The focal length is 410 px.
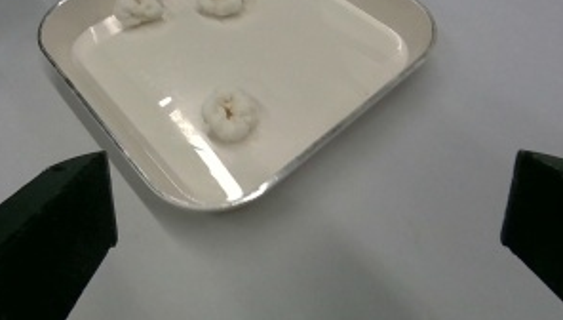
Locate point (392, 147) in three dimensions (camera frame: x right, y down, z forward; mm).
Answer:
(47, -5, 177)

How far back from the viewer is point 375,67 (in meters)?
0.20

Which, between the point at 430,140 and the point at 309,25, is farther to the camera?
the point at 309,25

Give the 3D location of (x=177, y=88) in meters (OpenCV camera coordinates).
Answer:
(-0.049, -0.034, 0.192)

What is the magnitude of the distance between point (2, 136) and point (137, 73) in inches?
2.61

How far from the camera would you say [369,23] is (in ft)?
0.69

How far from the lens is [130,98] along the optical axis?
19.0 cm

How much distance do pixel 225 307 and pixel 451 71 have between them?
0.485 ft

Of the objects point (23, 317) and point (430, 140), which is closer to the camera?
point (23, 317)

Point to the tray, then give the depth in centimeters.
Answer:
(155,111), 18.5 centimeters

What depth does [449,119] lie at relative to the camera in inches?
7.26

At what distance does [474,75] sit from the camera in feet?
0.65

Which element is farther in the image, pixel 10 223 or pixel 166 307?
pixel 166 307

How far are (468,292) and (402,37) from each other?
121mm

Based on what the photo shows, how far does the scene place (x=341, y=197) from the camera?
166 millimetres

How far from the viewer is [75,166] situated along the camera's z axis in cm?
8.2

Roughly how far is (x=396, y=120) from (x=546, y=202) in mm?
105

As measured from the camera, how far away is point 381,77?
0.19m
